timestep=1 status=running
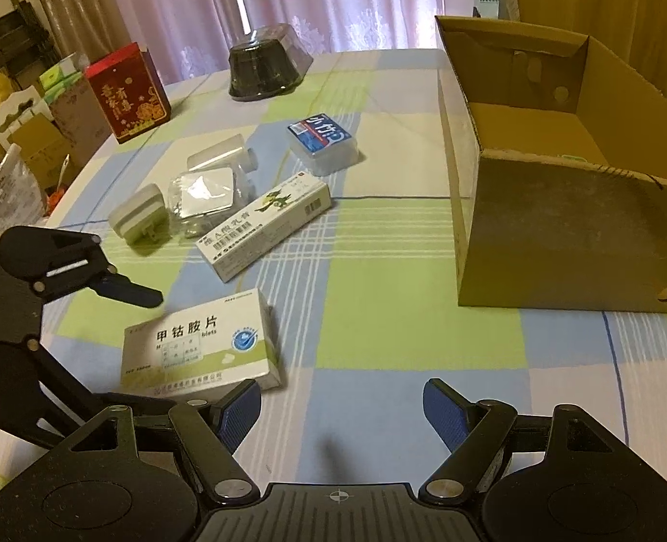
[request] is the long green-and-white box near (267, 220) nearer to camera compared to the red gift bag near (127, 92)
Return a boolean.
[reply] True
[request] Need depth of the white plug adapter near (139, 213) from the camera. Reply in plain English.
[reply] From where the picture was taken, the white plug adapter near (139, 213) is about 325 millimeters away.
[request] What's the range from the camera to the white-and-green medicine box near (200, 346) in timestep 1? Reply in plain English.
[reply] The depth of the white-and-green medicine box near (200, 346) in timestep 1 is 236 millimeters.
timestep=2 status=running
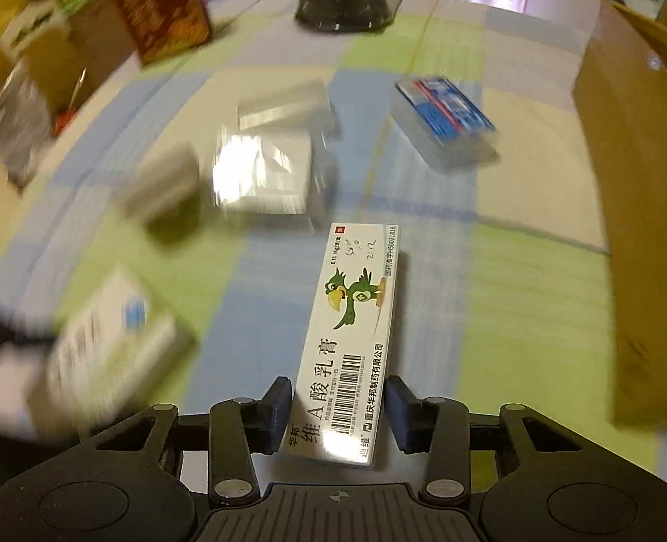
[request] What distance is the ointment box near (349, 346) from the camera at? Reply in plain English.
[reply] The ointment box near (349, 346) sits 136 millimeters from the camera.
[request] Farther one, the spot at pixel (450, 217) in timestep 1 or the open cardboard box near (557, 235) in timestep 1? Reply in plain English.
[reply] In terms of distance to the camera, between the spot at pixel (450, 217) in timestep 1 and the open cardboard box near (557, 235) in timestep 1 the larger belongs to the spot at pixel (450, 217) in timestep 1.
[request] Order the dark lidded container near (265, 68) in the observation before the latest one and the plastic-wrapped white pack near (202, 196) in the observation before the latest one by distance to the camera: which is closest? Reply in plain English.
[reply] In the depth comparison of the dark lidded container near (265, 68) in the observation before the latest one and the plastic-wrapped white pack near (202, 196) in the observation before the latest one, the closer one is the plastic-wrapped white pack.
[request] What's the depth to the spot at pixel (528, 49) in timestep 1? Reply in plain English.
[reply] The spot at pixel (528, 49) in timestep 1 sits 345 millimeters from the camera.
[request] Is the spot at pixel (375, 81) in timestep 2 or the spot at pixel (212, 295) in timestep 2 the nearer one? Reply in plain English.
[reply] Comparing how far the spot at pixel (375, 81) in timestep 2 and the spot at pixel (212, 295) in timestep 2 are from the camera, the nearer is the spot at pixel (212, 295) in timestep 2.
